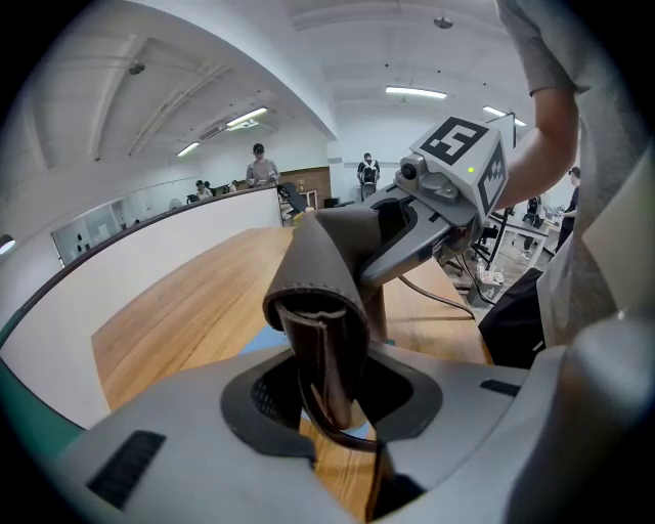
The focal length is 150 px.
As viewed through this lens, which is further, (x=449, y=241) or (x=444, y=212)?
(x=449, y=241)

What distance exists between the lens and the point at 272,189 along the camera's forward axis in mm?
1237

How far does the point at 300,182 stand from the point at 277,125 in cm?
200.6

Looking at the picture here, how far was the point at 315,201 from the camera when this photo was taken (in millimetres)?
4726

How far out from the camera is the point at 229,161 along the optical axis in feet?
14.149

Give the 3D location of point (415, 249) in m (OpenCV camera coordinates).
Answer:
(0.070, -0.010, 0.113)

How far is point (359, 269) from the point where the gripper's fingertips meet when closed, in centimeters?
5.3

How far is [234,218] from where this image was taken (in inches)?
34.13

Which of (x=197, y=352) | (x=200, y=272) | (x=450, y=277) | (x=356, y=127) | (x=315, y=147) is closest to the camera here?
(x=197, y=352)

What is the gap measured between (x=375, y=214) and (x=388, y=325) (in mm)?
221

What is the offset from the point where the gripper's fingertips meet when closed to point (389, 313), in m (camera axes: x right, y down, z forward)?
(0.116, 0.049, 0.175)

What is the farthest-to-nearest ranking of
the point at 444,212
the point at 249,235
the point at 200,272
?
1. the point at 249,235
2. the point at 200,272
3. the point at 444,212

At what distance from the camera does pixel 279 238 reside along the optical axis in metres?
0.725

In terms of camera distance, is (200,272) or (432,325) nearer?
(432,325)

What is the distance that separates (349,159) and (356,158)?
0.659 feet

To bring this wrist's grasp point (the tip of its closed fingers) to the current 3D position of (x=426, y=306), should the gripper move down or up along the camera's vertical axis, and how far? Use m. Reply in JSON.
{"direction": "down", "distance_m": 0.041}

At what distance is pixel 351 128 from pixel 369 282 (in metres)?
4.919

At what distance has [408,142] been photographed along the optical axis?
10.542 feet

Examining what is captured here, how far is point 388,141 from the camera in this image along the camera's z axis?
3345 millimetres

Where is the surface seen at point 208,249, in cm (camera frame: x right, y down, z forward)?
(-62.2, -6.7, 69.8)

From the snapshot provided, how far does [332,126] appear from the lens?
2915mm

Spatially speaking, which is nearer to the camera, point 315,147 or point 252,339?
point 252,339

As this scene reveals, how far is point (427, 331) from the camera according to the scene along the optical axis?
0.777ft

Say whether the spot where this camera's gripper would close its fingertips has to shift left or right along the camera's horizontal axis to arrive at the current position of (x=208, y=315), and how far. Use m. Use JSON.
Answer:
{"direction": "left", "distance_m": 0.282}

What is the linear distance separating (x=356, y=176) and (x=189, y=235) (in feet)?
14.811

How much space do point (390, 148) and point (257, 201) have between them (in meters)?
4.132

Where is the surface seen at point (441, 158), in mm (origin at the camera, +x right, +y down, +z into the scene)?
(105, -95, 106)
